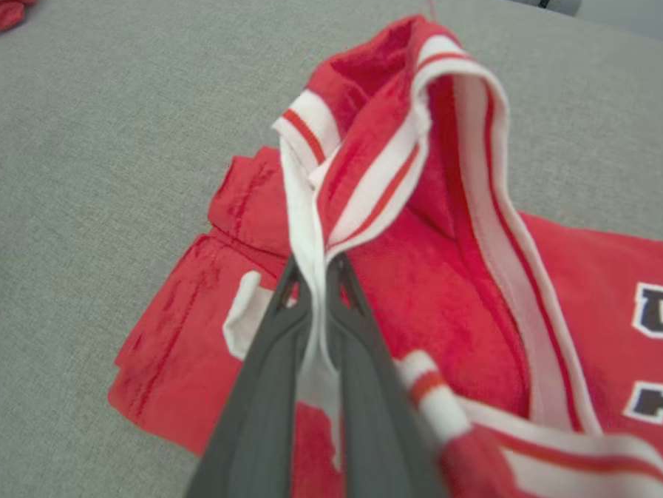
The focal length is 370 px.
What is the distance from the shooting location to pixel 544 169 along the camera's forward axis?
20.2 cm

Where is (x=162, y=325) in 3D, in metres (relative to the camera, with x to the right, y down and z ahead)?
(-0.082, 0.037, 0.171)

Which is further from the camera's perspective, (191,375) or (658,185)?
(658,185)

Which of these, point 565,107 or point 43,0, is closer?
point 565,107

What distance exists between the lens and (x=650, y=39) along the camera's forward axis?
26.1 cm

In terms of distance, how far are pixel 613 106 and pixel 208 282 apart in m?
0.27

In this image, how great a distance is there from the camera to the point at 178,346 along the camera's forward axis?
17.0 centimetres

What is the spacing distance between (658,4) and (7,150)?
0.72 meters

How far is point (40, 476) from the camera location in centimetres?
17.0

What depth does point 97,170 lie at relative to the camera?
0.737 ft

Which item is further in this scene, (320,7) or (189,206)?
(320,7)

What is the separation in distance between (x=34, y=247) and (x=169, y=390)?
5.27 inches

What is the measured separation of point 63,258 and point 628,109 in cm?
35.6

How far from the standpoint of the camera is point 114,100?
25.0cm

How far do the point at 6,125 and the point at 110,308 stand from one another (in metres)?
0.19

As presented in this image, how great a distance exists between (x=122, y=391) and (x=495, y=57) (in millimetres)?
303

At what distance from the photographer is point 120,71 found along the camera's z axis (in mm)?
263

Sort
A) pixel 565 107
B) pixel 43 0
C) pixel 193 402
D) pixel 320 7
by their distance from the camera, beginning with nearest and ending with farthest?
pixel 193 402, pixel 565 107, pixel 320 7, pixel 43 0

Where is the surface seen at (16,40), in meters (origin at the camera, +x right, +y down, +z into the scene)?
(-0.283, -0.188, 0.299)

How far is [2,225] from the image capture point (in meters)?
0.22

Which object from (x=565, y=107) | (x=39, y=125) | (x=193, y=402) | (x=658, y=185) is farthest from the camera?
(x=39, y=125)

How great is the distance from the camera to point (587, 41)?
25.8 centimetres

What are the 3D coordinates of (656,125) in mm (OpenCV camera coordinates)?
(198, -75, 216)
